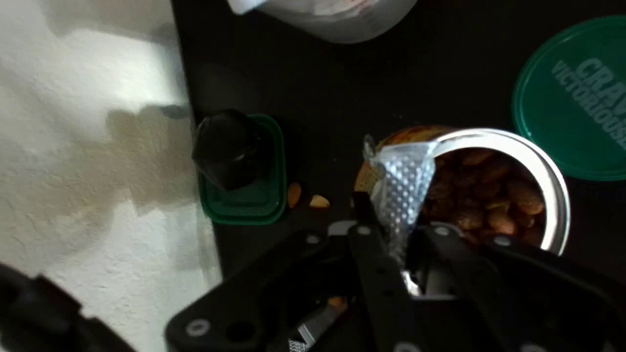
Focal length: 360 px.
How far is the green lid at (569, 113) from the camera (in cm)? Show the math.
Actual span ~ 8.1 cm
Edge pixels: (569, 28), (569, 175)
Apparent span = 175 - 28 = 147 px
Depth = focal length * actual span / apparent span = 360 * 8.1 / 147 = 19.8 cm
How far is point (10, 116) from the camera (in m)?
0.208
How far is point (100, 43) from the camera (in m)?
0.267
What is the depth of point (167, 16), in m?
0.328
